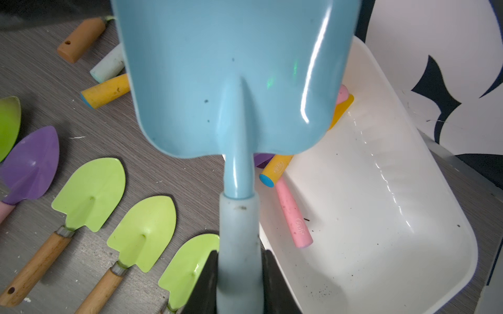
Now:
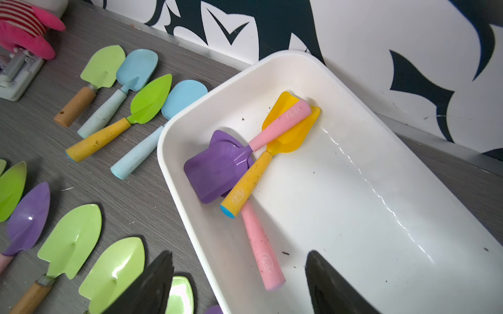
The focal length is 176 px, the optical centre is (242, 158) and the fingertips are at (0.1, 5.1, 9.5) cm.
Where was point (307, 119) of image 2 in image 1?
[341, 104]
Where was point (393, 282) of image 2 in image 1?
[382, 245]
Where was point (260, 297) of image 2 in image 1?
[284, 253]
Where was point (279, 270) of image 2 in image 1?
[308, 233]
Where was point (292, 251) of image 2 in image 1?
[313, 218]
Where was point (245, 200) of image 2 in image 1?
[282, 172]
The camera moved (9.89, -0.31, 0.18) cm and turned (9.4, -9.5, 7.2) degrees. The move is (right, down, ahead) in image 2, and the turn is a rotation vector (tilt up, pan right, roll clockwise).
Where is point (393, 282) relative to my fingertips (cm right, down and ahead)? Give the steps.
In image 1: (382, 245)
Lens distortion: small
With the camera's turn undone = (382, 245) rotated by (-9.4, 9.5, -7.2) degrees = (474, 279)
Disparity in x = 474 - 393 = 81 px
Pixels from centre = 474 - 242 = 232 px
Depth = (focal length · move right - pixels from centre · move ahead) / disparity = (176 · 9.89 - 232 · 0.18) / 81 = (1740.64 - 41.76) / 81 = 1698.88 / 81 = 21.0 cm
Right of the camera ≈ 18.1 cm
Down from the camera ≈ 13.8 cm
From the fingertips = (right, down, depth) - fingertips = (18.1, 13.8, 21.0) - (0.1, 5.1, 9.5) = (18.0, 8.7, 11.5) cm
Between the fingers? no
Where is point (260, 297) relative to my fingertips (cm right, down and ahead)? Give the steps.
In image 1: (284, 253)
Lens distortion: small
With the camera's turn undone = (284, 253) rotated by (-9.4, 9.5, -7.2) degrees = (340, 293)
Disparity in x = 340 - 260 = 80 px
Pixels from centre = 340 - 242 = 98 px
Depth = (focal length · move right - pixels from centre · move ahead) / disparity = (176 · 9.89 - 98 · 0.18) / 80 = (1740.64 - 17.64) / 80 = 1723 / 80 = 21.5 cm
Right of the camera ≈ 2.2 cm
Down from the camera ≈ 15.9 cm
From the fingertips = (right, down, depth) - fingertips = (2.2, 15.9, 21.5) - (0.1, 5.1, 9.5) = (2.1, 10.8, 12.0) cm
Between the fingers? no
